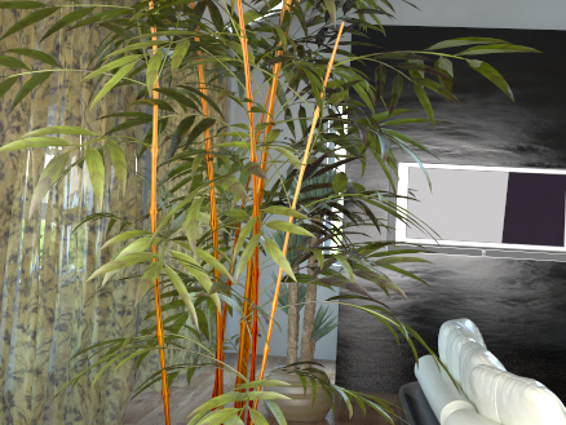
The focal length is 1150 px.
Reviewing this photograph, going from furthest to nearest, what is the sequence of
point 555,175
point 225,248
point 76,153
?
point 76,153
point 555,175
point 225,248

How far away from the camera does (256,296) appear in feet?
8.31

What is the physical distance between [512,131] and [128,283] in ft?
19.2

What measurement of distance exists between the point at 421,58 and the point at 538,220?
5.84 meters

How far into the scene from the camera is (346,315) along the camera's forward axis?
8206 mm

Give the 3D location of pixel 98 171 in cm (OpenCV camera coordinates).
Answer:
(-36, -8, 221)

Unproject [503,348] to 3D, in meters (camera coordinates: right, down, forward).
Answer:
(1.52, 0.93, 8.10)

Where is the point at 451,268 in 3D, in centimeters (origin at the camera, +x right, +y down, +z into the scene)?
(118, 38, 814)

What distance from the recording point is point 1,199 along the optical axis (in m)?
11.1

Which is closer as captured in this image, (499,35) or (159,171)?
(499,35)

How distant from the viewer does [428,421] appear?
4070 millimetres

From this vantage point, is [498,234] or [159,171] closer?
[498,234]

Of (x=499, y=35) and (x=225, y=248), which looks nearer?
(x=225, y=248)

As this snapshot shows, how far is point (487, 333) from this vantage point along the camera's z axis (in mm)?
8116

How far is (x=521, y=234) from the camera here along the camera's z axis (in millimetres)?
8051

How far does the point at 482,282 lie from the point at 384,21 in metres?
2.80

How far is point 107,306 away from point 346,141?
9.21 metres

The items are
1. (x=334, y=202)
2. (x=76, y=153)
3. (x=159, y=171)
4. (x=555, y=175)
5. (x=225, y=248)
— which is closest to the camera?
(x=334, y=202)

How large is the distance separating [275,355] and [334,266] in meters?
0.91

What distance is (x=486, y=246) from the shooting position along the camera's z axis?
26.5 feet

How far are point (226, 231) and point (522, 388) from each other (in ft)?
3.36

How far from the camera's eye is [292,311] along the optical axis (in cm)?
698

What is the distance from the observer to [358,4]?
2.70 meters
